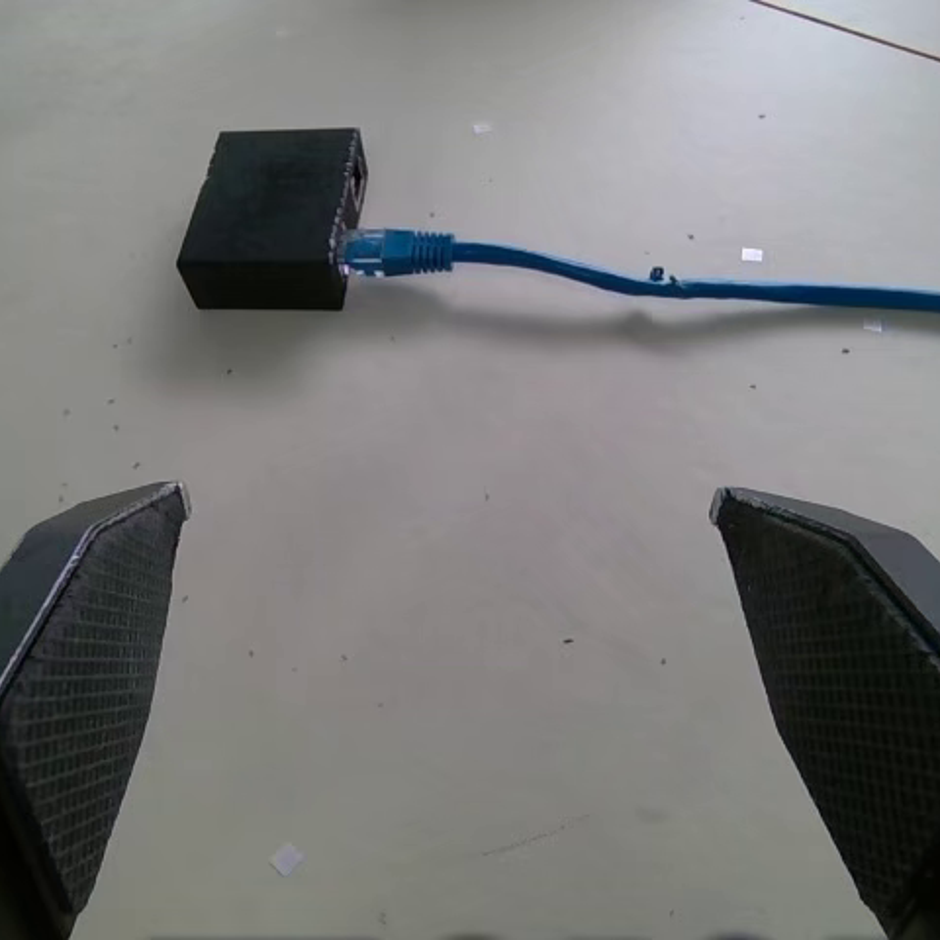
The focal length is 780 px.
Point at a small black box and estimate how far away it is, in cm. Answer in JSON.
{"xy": [281, 190], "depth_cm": 22.4}
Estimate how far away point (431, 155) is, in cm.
24.3
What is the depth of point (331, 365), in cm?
20.9
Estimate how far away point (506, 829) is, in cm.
14.6
